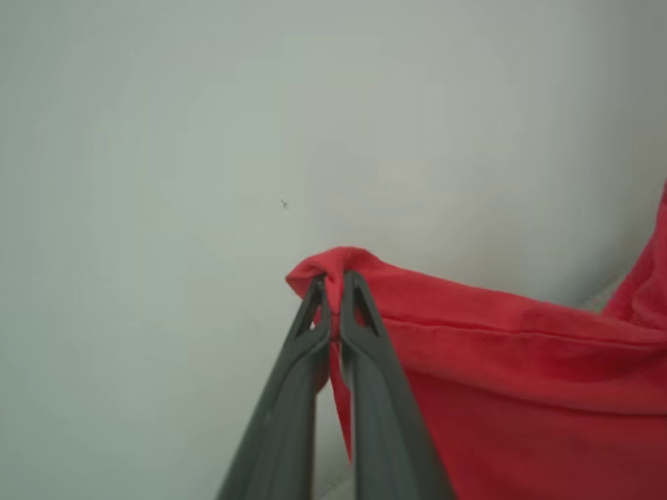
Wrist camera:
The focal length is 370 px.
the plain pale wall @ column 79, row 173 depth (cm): 28.3
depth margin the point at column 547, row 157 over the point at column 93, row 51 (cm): 18.9
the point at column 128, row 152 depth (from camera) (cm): 29.1
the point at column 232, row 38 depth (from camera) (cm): 30.0
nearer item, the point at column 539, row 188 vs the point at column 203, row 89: point at column 203, row 89
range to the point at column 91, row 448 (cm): 32.9
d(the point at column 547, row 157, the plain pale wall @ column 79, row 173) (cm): 50.9
